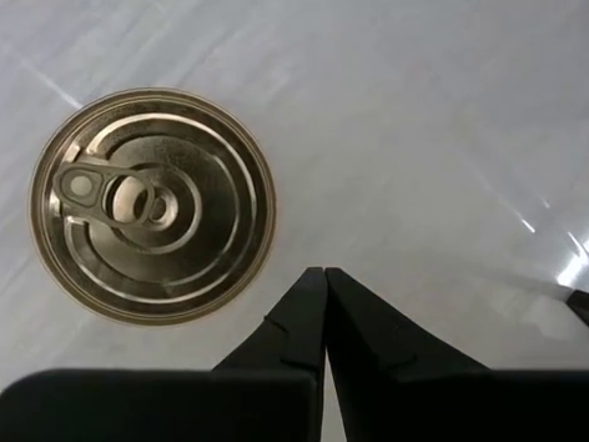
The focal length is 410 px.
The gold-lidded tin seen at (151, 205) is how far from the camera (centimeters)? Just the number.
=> 15
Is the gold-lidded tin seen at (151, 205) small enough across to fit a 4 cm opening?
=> No.
